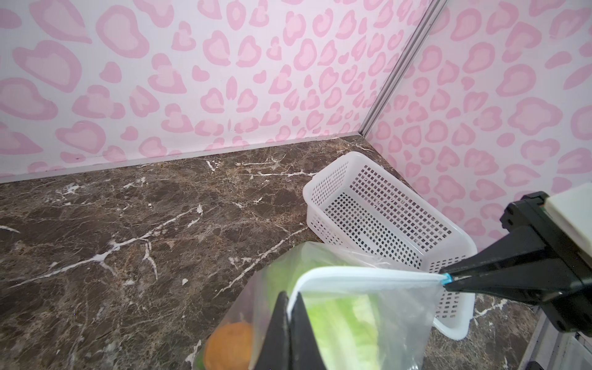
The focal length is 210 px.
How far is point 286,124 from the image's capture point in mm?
681

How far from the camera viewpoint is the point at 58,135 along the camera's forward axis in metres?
0.403

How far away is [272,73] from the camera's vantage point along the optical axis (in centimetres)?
53.5

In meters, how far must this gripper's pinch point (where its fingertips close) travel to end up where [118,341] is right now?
0.347

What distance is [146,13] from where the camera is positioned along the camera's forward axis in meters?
0.351

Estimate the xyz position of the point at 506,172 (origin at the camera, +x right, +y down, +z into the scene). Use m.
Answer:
(0.614, -0.031, 0.581)

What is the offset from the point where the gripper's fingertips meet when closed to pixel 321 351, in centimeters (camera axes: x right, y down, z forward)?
(2.0, 4.0, 2.6)

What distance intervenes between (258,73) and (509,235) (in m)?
0.525

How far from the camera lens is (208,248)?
0.406m

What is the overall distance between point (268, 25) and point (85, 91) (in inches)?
14.76

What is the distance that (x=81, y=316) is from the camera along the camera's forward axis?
0.976 feet

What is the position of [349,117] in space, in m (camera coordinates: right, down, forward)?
(0.242, -0.248, 0.814)

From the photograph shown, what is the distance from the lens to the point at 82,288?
1.041 ft

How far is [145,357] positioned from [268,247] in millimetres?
241

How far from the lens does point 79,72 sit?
1.177 ft

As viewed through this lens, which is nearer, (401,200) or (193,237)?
(193,237)

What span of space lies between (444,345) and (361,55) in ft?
2.335

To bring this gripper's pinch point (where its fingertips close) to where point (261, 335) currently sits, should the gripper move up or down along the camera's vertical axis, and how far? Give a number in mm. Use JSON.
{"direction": "down", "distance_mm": 32}

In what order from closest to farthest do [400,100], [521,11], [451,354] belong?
[451,354] → [521,11] → [400,100]

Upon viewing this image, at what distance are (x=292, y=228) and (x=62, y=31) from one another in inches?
19.95

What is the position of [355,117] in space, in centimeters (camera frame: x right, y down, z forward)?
(26.9, -25.0, 83.5)

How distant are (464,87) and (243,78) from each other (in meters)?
0.647

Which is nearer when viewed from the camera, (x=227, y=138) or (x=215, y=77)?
(x=215, y=77)

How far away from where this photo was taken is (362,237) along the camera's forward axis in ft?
1.698

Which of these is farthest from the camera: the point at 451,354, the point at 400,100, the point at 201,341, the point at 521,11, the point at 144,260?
the point at 400,100

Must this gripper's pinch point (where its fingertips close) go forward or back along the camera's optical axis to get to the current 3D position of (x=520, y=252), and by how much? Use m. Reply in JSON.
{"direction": "forward", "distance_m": 0.081}

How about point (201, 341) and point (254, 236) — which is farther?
point (254, 236)
